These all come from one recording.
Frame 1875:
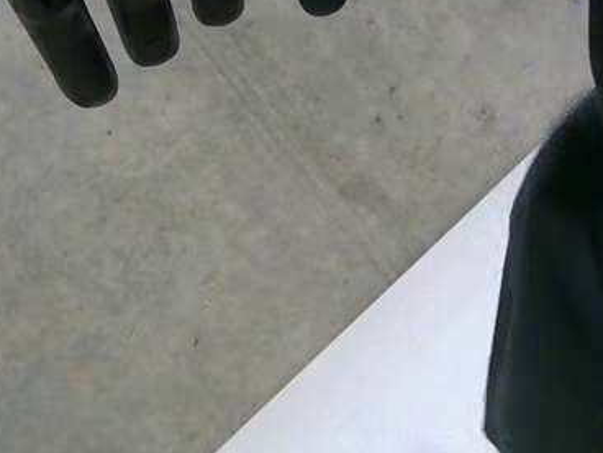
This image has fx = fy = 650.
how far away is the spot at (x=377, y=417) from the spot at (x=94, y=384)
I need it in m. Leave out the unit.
0.303

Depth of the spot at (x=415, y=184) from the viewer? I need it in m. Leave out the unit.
0.736

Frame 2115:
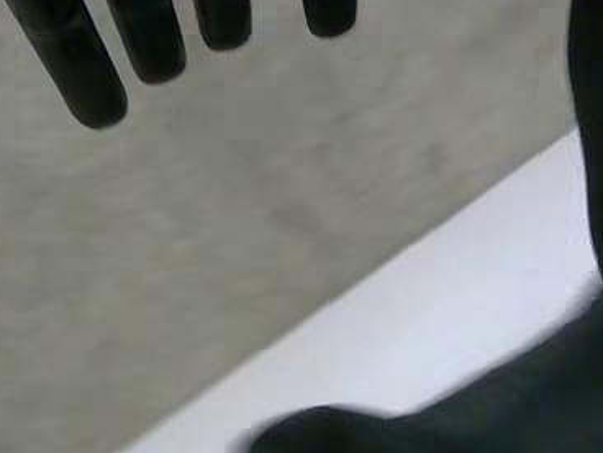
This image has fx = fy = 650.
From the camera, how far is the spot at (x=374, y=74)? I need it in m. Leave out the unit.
0.728

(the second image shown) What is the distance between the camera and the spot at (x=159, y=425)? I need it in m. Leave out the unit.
0.677

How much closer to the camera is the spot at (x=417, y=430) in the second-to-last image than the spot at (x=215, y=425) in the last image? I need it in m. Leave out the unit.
0.153

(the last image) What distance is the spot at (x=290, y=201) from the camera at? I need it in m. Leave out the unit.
0.709

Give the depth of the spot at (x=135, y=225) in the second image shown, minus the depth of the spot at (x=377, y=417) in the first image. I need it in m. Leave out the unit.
0.164

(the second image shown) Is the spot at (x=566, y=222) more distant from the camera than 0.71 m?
nope

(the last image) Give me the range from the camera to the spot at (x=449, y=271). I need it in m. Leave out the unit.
0.610

